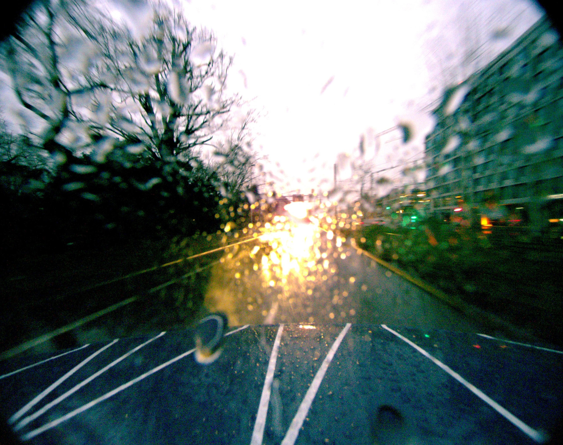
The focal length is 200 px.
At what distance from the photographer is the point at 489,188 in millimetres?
39832

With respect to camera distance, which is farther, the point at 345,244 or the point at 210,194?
the point at 210,194

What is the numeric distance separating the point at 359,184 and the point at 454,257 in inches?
329

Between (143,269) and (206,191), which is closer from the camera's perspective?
(143,269)

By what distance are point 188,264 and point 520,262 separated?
13.4 metres

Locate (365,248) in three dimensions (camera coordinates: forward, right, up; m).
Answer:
(10.13, 4.24, -1.20)

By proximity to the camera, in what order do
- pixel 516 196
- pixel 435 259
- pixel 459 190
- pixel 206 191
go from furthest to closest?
pixel 459 190, pixel 516 196, pixel 206 191, pixel 435 259

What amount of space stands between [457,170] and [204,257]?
215ft

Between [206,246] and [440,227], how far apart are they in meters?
25.6

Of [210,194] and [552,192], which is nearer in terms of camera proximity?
[210,194]

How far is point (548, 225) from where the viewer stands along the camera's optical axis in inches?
1255

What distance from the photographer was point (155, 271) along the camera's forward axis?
732cm

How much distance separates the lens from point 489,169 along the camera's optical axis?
39660mm

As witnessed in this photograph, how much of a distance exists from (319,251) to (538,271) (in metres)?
7.32

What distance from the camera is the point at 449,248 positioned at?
9585 mm

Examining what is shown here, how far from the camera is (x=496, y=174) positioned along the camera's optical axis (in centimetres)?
3787

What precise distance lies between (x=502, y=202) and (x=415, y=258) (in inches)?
1848

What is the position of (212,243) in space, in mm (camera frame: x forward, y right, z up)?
(13576, -4787, -1254)

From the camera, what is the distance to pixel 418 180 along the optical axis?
28.0 m

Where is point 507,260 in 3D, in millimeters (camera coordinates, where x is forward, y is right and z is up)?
(6578, 7493, -1178)

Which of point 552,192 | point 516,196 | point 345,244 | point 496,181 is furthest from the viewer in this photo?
point 496,181

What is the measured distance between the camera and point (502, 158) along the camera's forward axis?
3767 centimetres

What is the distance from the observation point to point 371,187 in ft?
49.2
